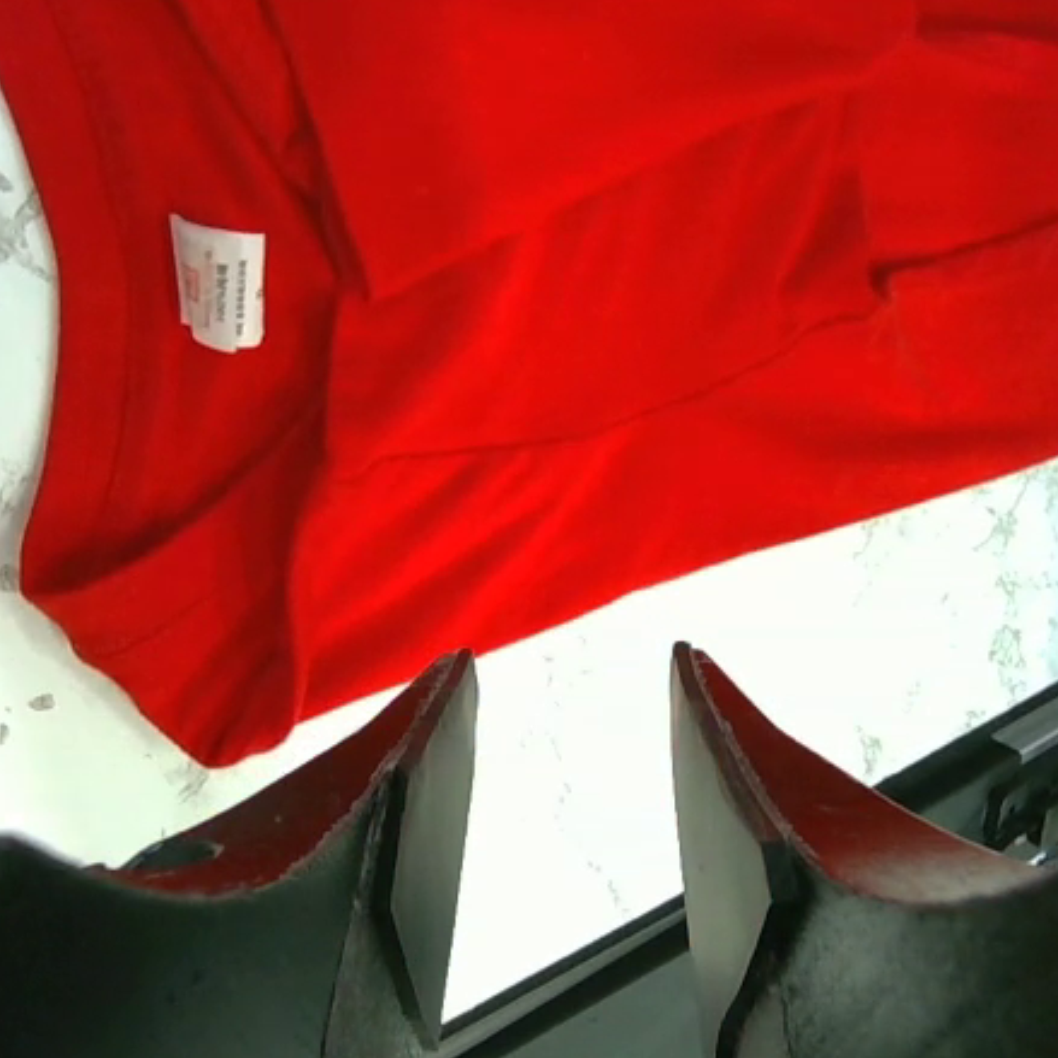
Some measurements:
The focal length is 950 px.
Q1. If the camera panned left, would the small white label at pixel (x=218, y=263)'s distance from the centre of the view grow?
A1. No

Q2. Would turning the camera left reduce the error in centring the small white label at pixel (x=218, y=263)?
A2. Yes

